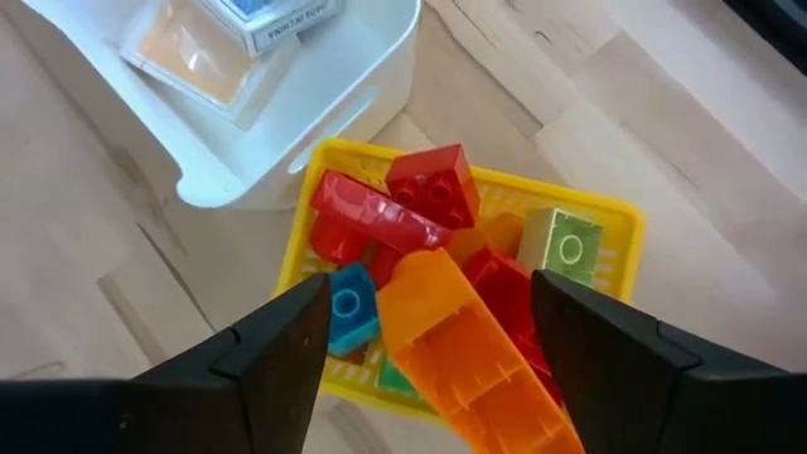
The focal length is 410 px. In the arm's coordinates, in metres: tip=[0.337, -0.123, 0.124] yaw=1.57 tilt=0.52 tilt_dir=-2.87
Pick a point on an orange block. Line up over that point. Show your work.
Orange block: at (452, 352)
Going straight down, the gripper lands at: (442, 293)
Error right in the image ≈ 0.003 m
Error up in the image ≈ -0.018 m
Image right, in the arm's axes = (cos(yaw), sin(yaw)) = (cos(1.57), sin(1.57)) = (0.001, 1.000)
Image up, in the arm's axes = (-sin(yaw), cos(yaw)) = (-1.000, 0.001)
Move = error right * image right + error up * image up = 0.003 * (0.001, 1.000) + (-0.018) * (-1.000, 0.001) = (0.018, 0.003) m
Target = tip + move = (0.337, -0.123) + (0.018, 0.003) = (0.355, -0.120) m
Distance to move = sqrt(0.018^2 + 0.003^2) = 0.018 m
Lined up already (within 0.02 m)? 0.018 < 0.02, so yes
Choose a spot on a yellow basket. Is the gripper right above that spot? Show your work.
Yellow basket: at (513, 194)
Going straight down, the gripper lands at: (442, 293)
Error right in the image ≈ 0.030 m
Error up in the image ≈ 0.043 m
Image right, in the arm's axes = (cos(yaw), sin(yaw)) = (cos(1.57), sin(1.57)) = (0.001, 1.000)
Image up, in the arm's axes = (-sin(yaw), cos(yaw)) = (-1.000, 0.001)
Move = error right * image right + error up * image up = 0.030 * (0.001, 1.000) + 0.043 * (-1.000, 0.001) = (-0.043, 0.030) m
Target = tip + move = (0.337, -0.123) + (-0.043, 0.030) = (0.294, -0.093) m
Distance to move = sqrt((-0.043)^2 + 0.030^2) = 0.052 m
Lined up (within 0.02 m)? 0.052 >= 0.02, so no
